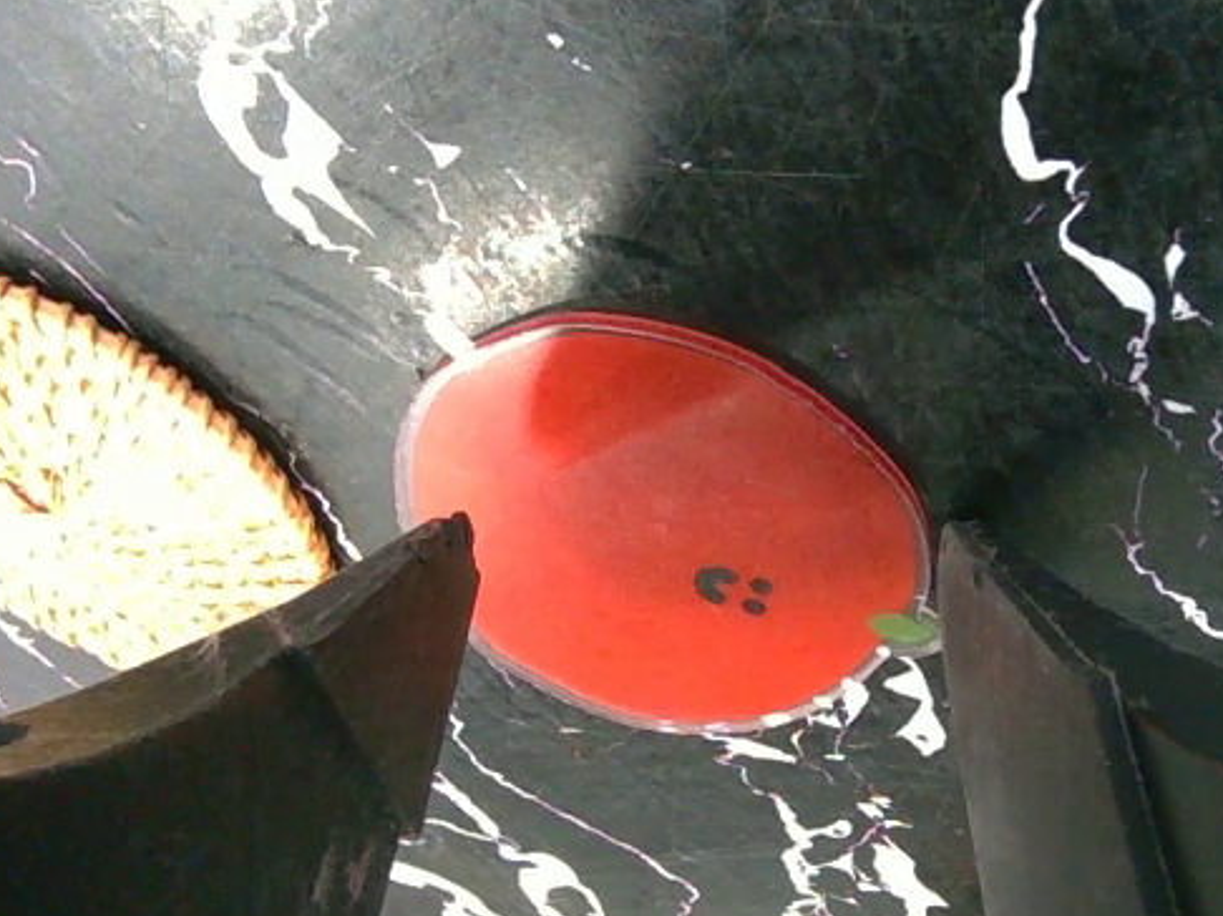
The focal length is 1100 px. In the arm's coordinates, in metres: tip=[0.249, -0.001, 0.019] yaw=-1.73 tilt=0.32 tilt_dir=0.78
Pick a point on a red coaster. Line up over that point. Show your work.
Red coaster: pixel (695, 514)
Where the gripper would land: (712, 504)
Offset right in the picture ~ -0.003 m
Offset up in the picture ~ -0.002 m
Picture right, in the arm's axes = (cos(yaw), sin(yaw)) = (cos(-1.73), sin(-1.73)) = (-0.159, -0.987)
Picture up, in the arm's axes = (-sin(yaw), cos(yaw)) = (0.987, -0.159)
Move = offset right * picture right + offset up * picture up = -0.003 * (-0.159, -0.987) + (-0.002) * (0.987, -0.159) = (-0.001, 0.003) m
Goal = tip + move = (0.249, -0.001) + (-0.001, 0.003) = (0.248, 0.002) m
Length of the move = sqrt((-0.001)**2 + 0.003**2) = 0.003 m
Lined up before the move (within 0.02 m)? 0.003 < 0.02, so yes
